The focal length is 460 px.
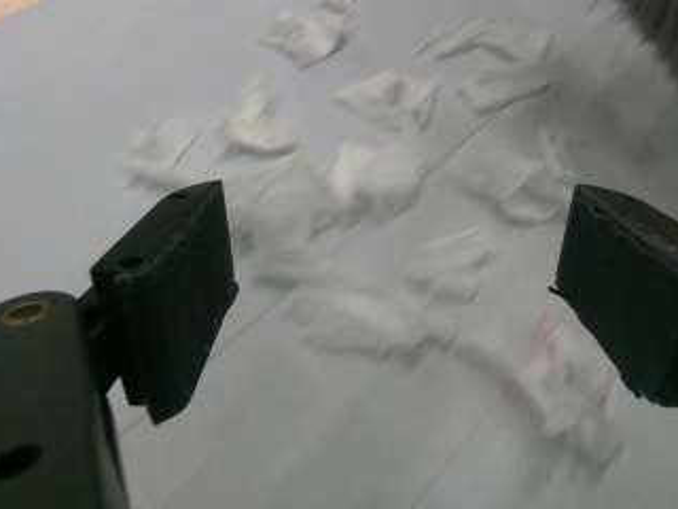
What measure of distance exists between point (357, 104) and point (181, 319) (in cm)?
20.4

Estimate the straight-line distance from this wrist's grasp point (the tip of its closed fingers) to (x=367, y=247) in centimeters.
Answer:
10.2

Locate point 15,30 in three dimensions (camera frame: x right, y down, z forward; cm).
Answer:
(-21.2, -14.7, 31.5)

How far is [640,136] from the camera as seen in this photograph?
0.24m

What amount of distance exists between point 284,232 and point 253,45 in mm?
156

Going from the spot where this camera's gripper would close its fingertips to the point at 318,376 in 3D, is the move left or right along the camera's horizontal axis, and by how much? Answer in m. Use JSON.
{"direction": "left", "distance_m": 0.019}

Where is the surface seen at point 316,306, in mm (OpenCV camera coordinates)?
(-9, 22, 196)

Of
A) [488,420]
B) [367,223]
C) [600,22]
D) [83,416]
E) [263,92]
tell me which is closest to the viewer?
[83,416]

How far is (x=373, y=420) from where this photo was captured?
171 mm

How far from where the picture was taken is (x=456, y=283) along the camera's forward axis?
196 mm

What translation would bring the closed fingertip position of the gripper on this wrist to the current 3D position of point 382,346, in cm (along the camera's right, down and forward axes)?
(0.6, 4.2, 7.8)

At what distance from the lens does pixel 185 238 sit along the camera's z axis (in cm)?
8.5

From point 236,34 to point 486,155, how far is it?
18.3 cm

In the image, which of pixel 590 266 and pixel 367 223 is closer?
pixel 590 266

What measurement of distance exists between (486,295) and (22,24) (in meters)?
0.35

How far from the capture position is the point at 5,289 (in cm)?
21.0

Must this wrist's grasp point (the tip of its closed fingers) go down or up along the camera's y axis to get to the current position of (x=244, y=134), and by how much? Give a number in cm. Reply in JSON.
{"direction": "up", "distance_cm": 5.8}

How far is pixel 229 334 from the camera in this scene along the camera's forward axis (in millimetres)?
193

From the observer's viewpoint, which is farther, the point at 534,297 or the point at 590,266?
the point at 534,297

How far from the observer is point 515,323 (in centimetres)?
18.6

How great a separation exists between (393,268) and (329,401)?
2.47 inches

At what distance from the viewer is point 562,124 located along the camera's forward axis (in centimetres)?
24.6

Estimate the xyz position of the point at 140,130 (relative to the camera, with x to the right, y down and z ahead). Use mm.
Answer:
(-108, -68, 258)

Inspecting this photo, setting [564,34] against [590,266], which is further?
[564,34]

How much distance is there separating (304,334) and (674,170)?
0.673 ft

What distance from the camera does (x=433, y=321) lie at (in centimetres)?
18.8

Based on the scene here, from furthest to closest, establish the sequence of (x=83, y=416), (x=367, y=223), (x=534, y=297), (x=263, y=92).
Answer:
(x=263, y=92) → (x=367, y=223) → (x=534, y=297) → (x=83, y=416)
